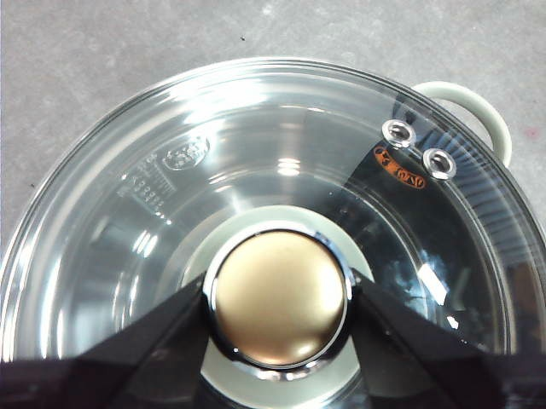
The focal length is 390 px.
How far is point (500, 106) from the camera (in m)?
0.356
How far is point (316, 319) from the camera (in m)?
0.105
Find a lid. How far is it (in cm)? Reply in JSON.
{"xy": [328, 144], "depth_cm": 18.1}
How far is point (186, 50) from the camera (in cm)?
36.1
